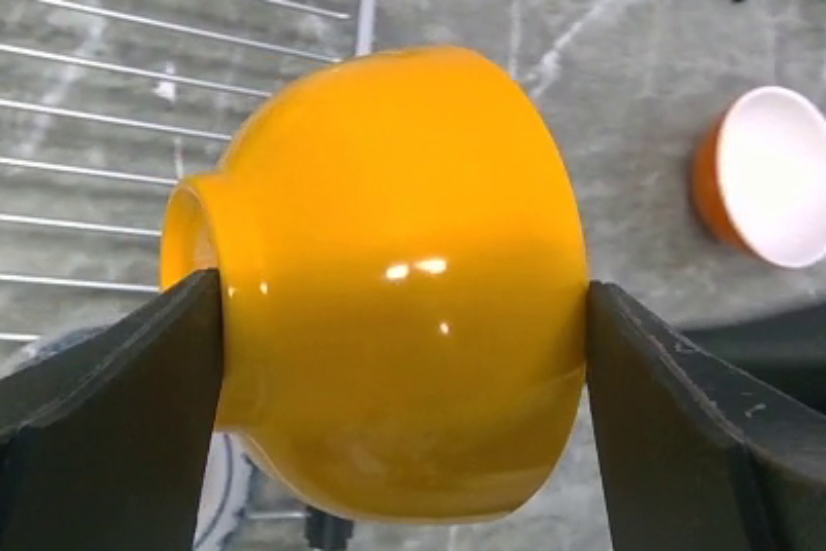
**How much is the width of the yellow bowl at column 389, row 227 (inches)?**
The yellow bowl at column 389, row 227: about 2.6 in.

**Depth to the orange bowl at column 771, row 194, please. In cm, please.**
I'd estimate 55.2 cm.

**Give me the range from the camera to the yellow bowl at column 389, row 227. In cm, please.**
About 13.9 cm.

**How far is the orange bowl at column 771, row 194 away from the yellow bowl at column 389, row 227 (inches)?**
Best guess: 18.7 in.

